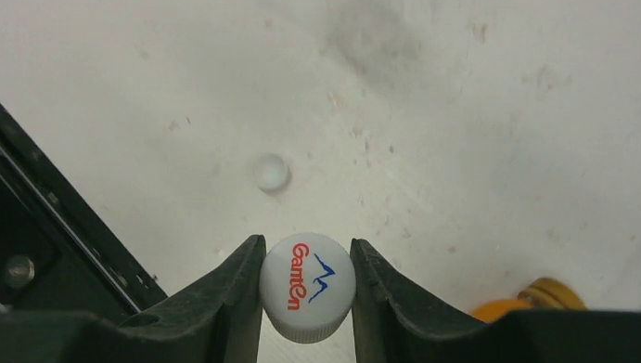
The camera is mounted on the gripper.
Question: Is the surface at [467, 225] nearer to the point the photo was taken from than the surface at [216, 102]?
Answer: Yep.

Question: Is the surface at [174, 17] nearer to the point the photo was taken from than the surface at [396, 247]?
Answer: Nope.

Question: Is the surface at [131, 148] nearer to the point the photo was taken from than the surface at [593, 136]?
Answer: Nope.

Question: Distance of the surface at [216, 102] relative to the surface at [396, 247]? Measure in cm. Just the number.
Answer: 21

